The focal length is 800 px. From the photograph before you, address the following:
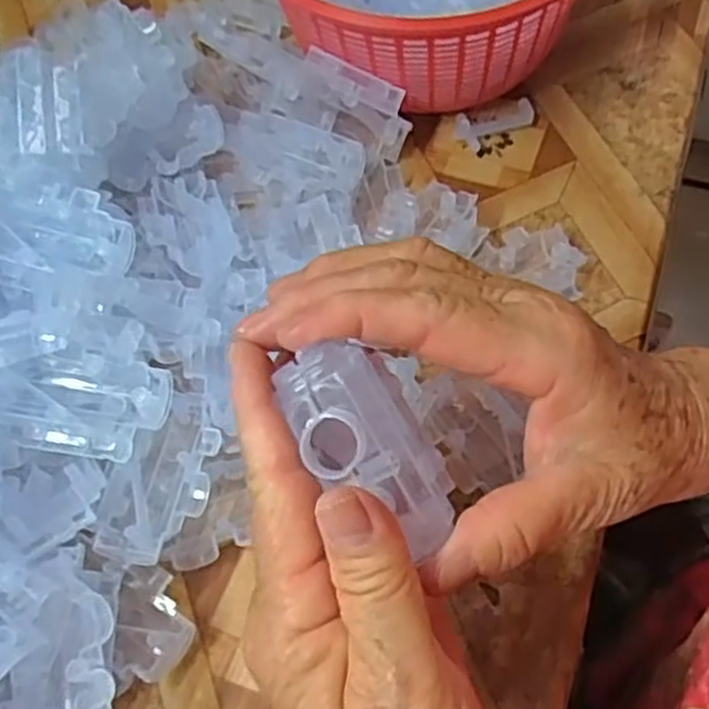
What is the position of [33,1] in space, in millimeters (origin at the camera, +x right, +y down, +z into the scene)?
(-201, -222, 539)

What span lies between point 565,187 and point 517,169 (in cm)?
2.8

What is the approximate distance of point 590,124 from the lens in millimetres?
435

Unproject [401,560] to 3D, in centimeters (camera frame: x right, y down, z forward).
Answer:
(1.3, 5.4, 20.6)

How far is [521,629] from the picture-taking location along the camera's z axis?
0.293 metres

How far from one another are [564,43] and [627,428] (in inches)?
12.25

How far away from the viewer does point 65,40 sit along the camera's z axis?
48.9cm

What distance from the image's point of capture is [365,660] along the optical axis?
19.8cm

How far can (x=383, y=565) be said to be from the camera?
0.669ft

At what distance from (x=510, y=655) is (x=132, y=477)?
0.159m

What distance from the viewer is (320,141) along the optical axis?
1.343ft

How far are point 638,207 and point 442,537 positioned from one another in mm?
239

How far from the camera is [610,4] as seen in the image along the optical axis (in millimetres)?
490

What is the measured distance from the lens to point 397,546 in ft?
0.677

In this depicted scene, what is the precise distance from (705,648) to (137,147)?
357 mm

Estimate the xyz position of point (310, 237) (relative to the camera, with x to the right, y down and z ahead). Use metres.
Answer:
(-0.017, -0.049, 0.353)

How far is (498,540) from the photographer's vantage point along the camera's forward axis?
22.6 cm
